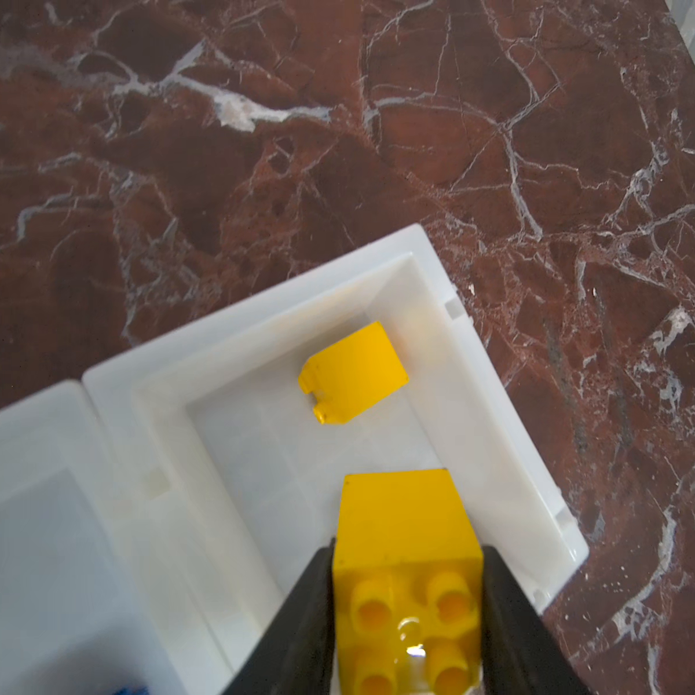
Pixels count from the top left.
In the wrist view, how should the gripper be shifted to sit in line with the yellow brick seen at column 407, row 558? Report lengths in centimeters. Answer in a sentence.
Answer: Pointing the fingers straight at the yellow brick seen at column 407, row 558 calls for a shift of 0.0 cm to the right and 1.4 cm up.
